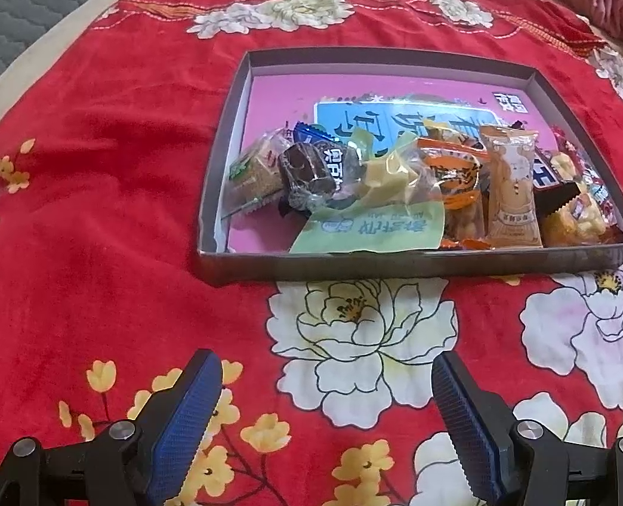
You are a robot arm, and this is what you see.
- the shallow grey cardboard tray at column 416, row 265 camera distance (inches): 7.6
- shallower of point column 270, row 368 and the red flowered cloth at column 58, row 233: point column 270, row 368
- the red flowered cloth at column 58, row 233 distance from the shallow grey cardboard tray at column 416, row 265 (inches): 9.6
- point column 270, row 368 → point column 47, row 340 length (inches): 5.5
